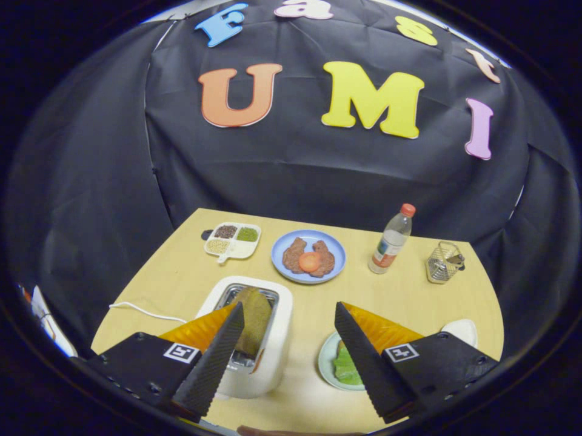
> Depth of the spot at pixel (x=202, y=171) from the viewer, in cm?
about 69.8cm
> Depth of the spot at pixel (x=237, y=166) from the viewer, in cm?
about 69.0cm
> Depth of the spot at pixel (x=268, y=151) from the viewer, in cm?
about 65.0cm
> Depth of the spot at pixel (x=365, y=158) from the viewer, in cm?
about 61.9cm
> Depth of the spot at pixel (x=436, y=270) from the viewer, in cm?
about 40.5cm
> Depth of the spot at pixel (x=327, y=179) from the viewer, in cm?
about 68.9cm
